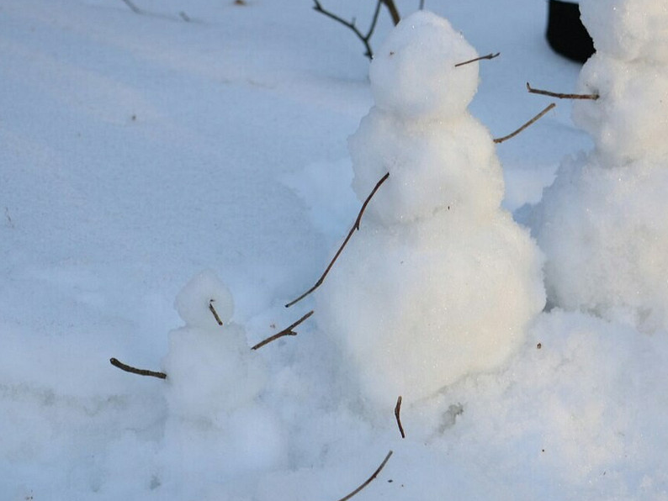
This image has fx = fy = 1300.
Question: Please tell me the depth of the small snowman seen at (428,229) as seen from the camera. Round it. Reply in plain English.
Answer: Maybe 112 centimetres.

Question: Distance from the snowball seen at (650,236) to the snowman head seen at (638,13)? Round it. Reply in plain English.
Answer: Around 20 centimetres.

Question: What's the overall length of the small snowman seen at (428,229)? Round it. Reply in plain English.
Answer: Somewhere around 33 centimetres.

